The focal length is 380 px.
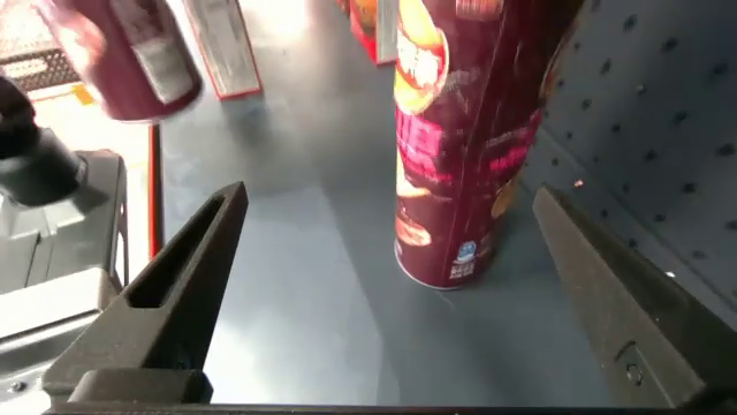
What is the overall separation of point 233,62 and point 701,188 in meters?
0.375

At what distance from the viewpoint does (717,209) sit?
0.599 feet

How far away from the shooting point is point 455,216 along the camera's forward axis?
0.651ft

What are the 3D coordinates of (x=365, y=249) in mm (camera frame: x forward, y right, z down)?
(288, -2, 33)

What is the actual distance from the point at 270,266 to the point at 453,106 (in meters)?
0.189

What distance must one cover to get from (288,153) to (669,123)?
0.283 m

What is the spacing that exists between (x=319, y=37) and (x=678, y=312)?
1.643 ft

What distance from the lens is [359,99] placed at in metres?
0.409

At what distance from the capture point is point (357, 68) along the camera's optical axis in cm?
44.7

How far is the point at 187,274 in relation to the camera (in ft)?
0.271

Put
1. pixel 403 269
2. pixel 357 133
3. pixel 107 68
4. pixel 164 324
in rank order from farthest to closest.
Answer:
pixel 357 133 → pixel 403 269 → pixel 107 68 → pixel 164 324

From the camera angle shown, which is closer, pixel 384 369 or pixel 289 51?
pixel 384 369

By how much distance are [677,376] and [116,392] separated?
0.094 meters

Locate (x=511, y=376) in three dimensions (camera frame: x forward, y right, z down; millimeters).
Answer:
(233, 89, 105)

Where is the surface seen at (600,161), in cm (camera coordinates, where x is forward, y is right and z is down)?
(23.8, 14.8, -2.8)

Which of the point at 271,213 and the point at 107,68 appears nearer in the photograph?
the point at 107,68

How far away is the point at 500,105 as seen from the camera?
0.146 m

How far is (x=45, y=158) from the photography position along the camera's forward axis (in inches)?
15.50

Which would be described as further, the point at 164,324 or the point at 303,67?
the point at 303,67

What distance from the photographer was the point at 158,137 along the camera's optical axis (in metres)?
0.375

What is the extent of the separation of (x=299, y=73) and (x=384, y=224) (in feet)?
0.788

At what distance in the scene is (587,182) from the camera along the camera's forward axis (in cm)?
25.1

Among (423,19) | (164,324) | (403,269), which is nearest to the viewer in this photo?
(164,324)
